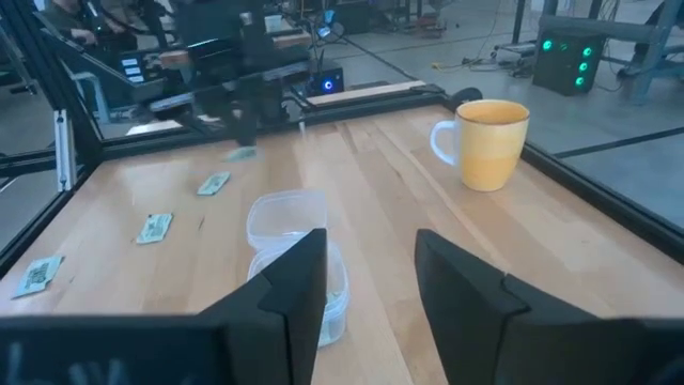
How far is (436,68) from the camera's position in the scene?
451.0cm

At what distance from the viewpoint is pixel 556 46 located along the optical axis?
11.511 feet

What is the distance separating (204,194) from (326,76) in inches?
119.14

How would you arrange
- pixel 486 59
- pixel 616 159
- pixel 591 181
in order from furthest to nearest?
pixel 486 59
pixel 616 159
pixel 591 181

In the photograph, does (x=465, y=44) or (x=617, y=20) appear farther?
(x=465, y=44)

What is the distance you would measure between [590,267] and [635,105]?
386.0 centimetres

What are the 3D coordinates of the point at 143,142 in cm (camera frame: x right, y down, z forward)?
(-41.8, -10.4, 71.8)

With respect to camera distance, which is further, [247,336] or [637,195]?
[637,195]

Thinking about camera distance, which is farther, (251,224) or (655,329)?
(251,224)

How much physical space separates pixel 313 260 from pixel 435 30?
5.696 metres

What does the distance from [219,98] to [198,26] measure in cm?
7.1

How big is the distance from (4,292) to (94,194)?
8.81 inches

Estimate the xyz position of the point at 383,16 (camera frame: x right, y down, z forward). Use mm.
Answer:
(582, -2482, 4833)

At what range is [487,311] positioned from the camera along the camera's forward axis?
6.4cm

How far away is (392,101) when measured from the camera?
796 mm

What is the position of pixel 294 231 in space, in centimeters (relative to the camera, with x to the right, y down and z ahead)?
(-6.1, 5.1, 44.0)

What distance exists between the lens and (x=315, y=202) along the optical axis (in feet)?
1.338

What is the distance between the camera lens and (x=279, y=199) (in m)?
0.404

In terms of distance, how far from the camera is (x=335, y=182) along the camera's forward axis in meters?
0.539

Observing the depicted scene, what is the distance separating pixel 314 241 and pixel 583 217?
438mm

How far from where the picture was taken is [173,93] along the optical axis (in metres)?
0.351

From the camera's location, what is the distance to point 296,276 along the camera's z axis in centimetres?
7.1

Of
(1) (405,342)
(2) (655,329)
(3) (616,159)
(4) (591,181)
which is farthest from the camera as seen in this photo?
(3) (616,159)
